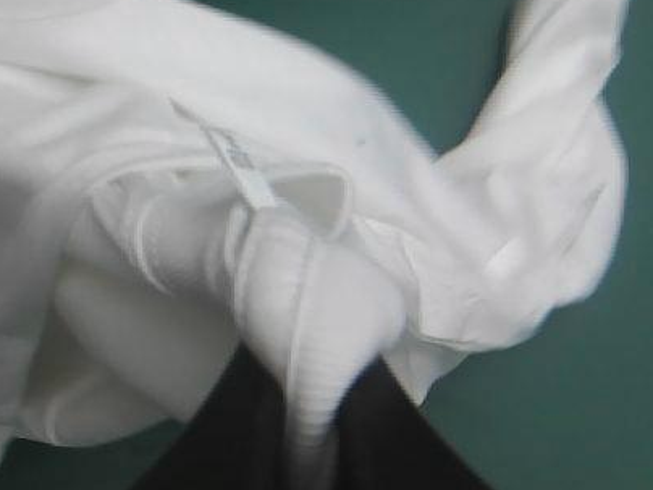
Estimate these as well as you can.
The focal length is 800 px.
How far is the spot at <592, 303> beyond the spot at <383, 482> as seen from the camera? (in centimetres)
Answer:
28.5 cm
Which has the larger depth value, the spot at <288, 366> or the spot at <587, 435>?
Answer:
the spot at <587, 435>
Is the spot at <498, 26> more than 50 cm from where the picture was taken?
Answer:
no
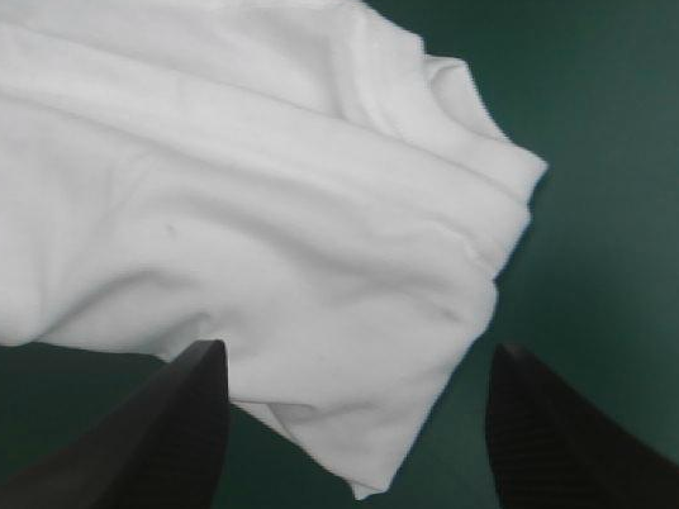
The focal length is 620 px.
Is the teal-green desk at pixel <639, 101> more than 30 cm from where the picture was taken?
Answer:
no
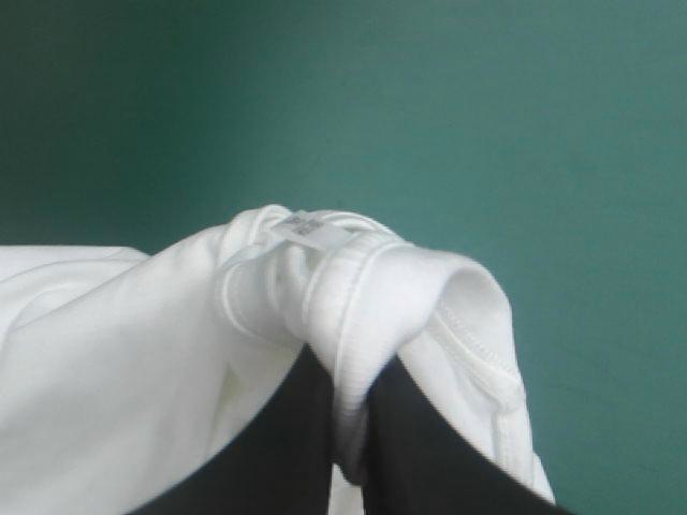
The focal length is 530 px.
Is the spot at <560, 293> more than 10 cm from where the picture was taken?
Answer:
yes
